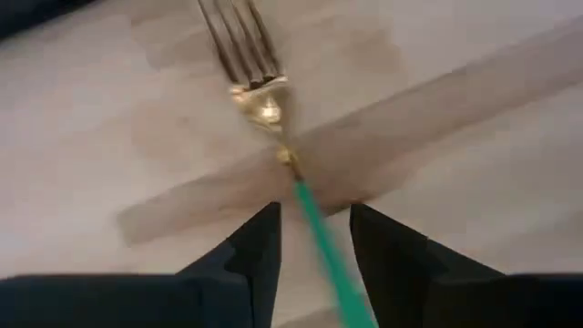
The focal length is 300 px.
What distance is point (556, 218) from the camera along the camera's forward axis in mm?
149

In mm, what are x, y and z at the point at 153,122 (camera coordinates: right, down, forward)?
(-72, -23, 151)

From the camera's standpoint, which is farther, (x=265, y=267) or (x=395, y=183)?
(x=395, y=183)

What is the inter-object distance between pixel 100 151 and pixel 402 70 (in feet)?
0.523

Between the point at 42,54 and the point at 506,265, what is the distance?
26.3 centimetres

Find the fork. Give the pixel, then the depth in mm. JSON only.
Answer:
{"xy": [274, 123], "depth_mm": 149}

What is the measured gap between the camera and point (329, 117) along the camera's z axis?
0.484 feet

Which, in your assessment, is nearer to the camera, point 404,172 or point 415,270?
point 415,270

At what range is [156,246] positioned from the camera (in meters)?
0.158

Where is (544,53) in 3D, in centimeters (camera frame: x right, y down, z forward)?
(12.1, -5.5, 14.1)

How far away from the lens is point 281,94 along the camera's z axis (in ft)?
0.482

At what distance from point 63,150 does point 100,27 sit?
0.067 m

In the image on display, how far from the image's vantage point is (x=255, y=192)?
153 millimetres

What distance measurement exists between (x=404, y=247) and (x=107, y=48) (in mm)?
163

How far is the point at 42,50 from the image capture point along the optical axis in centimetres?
14.9

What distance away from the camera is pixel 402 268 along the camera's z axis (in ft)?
0.228

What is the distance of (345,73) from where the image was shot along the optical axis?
145 mm
